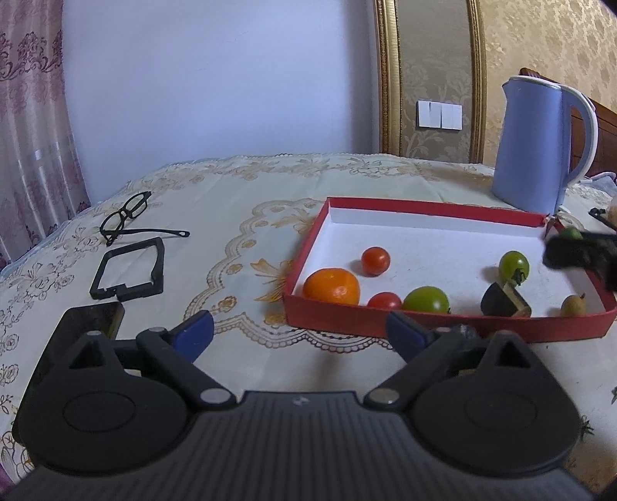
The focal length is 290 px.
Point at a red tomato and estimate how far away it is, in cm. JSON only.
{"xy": [376, 259], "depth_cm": 25.9}
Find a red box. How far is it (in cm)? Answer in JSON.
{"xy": [418, 234], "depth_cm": 32.8}
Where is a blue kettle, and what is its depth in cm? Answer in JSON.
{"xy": [532, 178], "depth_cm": 35.8}
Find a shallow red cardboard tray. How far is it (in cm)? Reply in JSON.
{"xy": [318, 315], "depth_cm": 20.6}
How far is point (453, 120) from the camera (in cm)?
83.4
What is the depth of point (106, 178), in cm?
100.4
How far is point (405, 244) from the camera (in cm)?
31.4
